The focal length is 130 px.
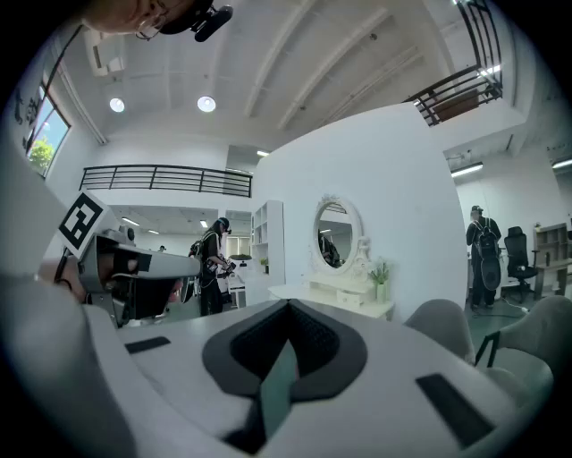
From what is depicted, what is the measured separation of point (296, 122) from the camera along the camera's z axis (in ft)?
13.969

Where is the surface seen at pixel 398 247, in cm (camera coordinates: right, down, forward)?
(66.8, 10.1, 68.6)

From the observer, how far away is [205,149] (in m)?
3.791

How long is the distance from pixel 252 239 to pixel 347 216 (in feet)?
6.381

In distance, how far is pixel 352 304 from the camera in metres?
0.708

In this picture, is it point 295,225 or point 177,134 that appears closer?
point 295,225

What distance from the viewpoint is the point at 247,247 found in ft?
15.033

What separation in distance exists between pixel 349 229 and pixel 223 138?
5391mm

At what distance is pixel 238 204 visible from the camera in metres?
3.800

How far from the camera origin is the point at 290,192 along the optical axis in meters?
1.882

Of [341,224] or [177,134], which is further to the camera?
[177,134]

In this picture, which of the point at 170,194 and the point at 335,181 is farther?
the point at 170,194

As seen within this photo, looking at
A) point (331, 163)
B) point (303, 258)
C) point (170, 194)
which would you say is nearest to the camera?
point (331, 163)

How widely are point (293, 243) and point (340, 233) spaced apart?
734 mm

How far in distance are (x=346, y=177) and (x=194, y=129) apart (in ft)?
18.264

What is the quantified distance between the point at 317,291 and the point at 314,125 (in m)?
5.638

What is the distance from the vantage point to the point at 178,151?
332.9cm

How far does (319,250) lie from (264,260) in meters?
1.049

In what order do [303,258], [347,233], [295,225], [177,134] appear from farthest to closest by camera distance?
1. [177,134]
2. [295,225]
3. [303,258]
4. [347,233]

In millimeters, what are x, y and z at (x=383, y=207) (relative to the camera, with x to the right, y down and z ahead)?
(632, -150, 779)

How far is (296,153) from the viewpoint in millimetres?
1810

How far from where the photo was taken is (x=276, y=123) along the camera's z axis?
435.6cm

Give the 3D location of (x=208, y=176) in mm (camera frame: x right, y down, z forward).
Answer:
(-2324, -1584, 3487)
